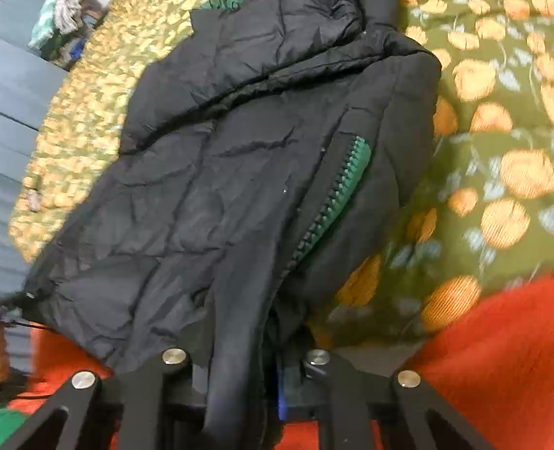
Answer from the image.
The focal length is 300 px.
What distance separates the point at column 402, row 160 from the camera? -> 5.9 in
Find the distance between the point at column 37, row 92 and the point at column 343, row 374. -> 94.3 in
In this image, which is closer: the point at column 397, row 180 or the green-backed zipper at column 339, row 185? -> The green-backed zipper at column 339, row 185
